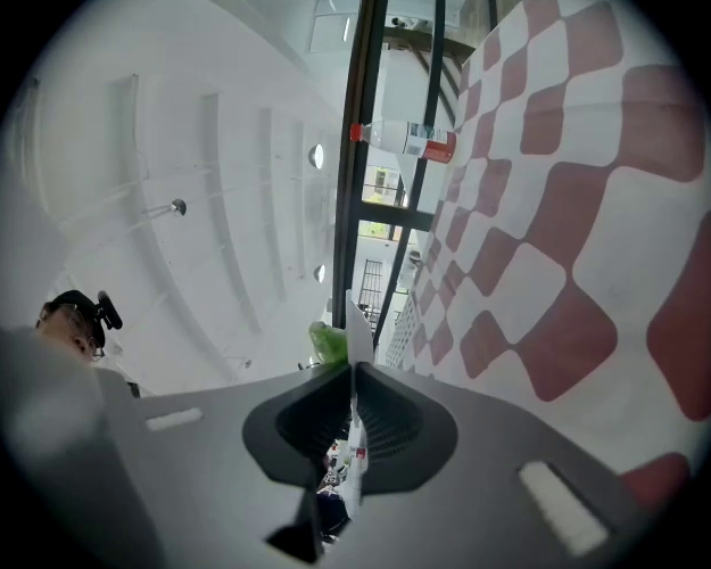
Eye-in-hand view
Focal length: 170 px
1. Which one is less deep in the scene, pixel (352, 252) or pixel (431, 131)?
pixel (431, 131)
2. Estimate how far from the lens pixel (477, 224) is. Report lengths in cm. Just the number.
23.5
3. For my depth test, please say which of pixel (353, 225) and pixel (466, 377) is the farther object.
pixel (353, 225)
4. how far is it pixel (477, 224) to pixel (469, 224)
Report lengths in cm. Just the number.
2.7
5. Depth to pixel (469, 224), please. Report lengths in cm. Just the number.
26.0
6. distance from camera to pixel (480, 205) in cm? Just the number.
22.5
